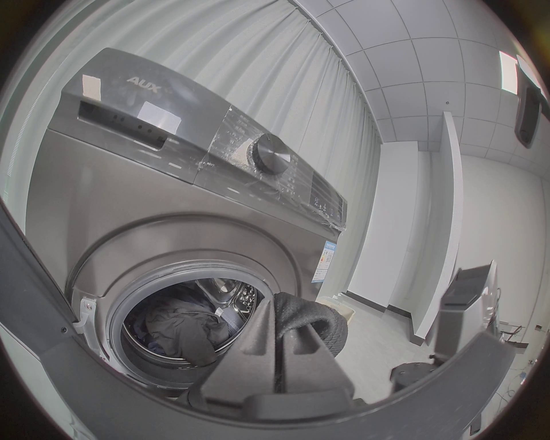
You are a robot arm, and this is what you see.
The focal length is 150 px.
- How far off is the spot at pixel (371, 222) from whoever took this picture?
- About 218.1 centimetres
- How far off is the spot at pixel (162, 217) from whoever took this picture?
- About 14.1 centimetres
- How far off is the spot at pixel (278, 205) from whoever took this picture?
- About 23.0 centimetres
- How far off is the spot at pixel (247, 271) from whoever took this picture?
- About 22.5 centimetres
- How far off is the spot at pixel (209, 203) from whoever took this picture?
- About 16.8 centimetres
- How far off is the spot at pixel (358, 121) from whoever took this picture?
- About 152.5 centimetres
